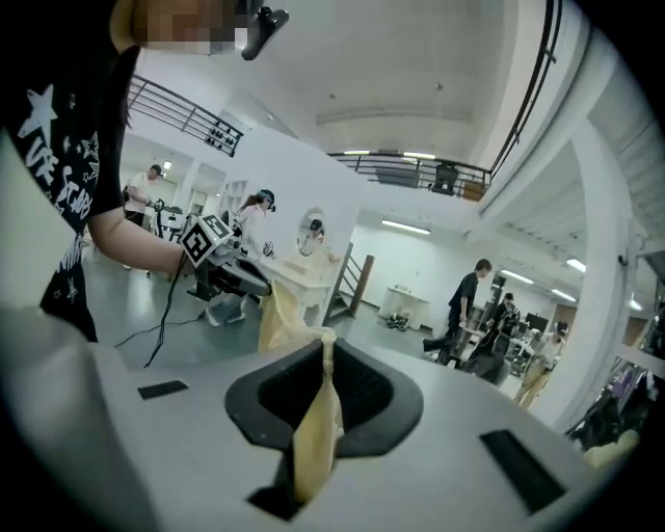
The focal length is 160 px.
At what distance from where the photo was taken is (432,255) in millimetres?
3513

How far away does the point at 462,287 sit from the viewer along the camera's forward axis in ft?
6.20

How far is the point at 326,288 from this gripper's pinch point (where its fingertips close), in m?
1.58

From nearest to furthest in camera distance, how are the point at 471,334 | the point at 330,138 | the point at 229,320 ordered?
the point at 229,320 → the point at 471,334 → the point at 330,138

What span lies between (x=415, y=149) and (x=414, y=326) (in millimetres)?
6095

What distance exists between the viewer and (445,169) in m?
2.57

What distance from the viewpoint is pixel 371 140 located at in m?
5.31

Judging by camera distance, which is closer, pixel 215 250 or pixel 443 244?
pixel 215 250

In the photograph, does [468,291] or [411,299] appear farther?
[411,299]

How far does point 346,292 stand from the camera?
14.546ft

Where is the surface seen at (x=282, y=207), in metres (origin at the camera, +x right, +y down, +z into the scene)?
(-0.720, -0.788, 2.086)

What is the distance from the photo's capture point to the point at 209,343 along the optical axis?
44.11 inches

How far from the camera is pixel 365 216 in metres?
4.42

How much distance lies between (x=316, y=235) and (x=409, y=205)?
221.0 cm

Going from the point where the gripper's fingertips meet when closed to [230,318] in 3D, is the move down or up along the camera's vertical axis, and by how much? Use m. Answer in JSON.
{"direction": "down", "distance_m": 0.579}

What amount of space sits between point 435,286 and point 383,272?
1347 millimetres

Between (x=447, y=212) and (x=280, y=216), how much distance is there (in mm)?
2953

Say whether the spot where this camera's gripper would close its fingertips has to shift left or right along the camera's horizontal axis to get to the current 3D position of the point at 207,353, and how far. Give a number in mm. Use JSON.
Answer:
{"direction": "left", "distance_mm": 1052}

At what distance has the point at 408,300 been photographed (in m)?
3.39

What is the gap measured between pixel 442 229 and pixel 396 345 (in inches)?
118.48

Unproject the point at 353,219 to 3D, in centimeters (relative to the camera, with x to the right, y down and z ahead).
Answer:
(22.7, -48.0, 169.1)

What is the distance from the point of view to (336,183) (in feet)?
5.91

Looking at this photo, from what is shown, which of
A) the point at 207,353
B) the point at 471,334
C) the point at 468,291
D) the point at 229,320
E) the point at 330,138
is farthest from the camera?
the point at 330,138

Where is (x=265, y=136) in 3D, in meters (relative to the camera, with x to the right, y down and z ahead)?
(-1.427, -2.669, 2.627)

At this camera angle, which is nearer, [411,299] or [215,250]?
[215,250]

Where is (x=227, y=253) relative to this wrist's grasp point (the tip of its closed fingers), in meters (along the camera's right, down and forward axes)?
(-0.196, -0.073, 0.160)

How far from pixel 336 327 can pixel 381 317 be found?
1.62m
